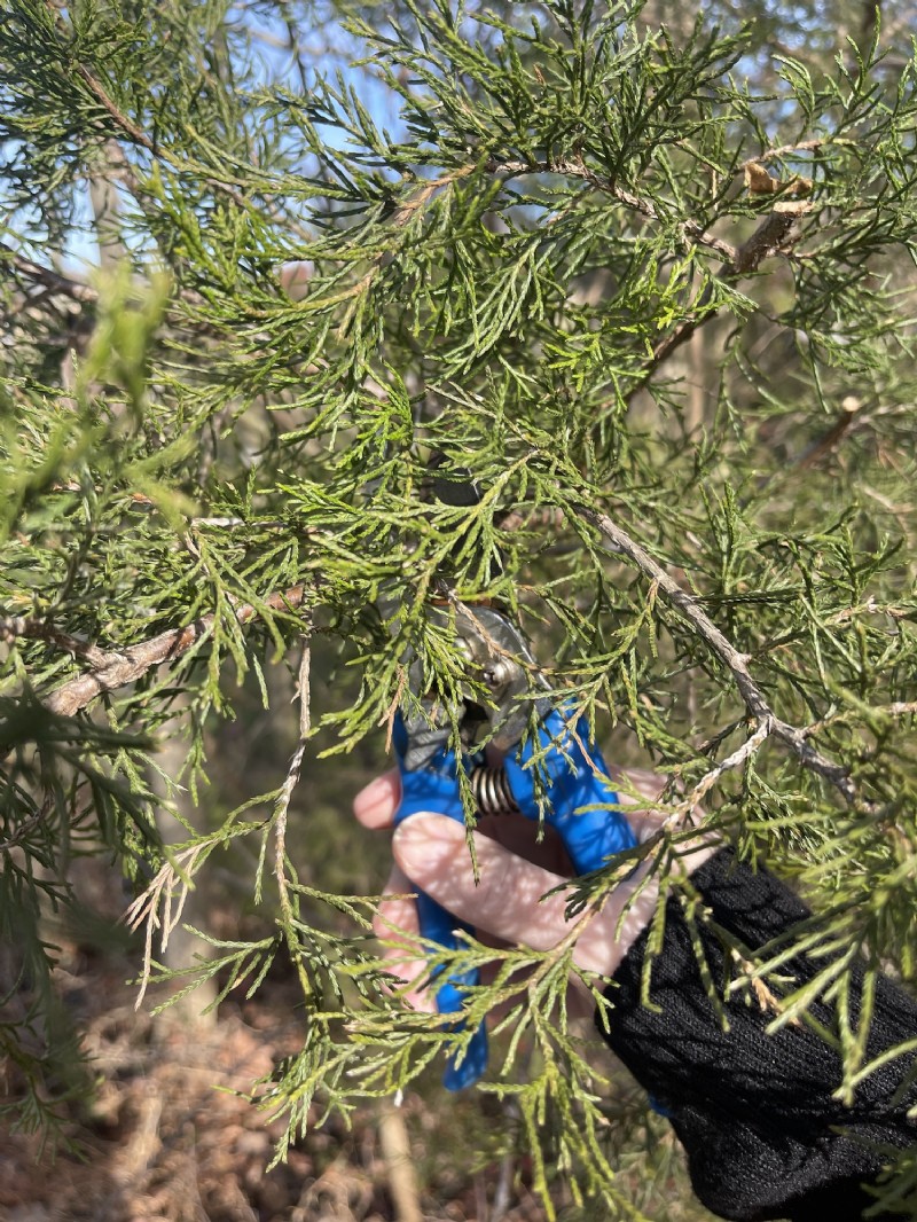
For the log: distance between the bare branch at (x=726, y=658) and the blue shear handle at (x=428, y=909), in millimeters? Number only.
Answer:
166
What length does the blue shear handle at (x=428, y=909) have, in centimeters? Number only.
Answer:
13.0
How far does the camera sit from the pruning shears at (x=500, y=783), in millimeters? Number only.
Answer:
390
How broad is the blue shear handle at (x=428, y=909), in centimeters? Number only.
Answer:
1.9
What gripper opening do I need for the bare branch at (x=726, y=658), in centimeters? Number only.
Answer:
0.5
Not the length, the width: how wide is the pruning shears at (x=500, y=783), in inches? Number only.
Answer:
2.6
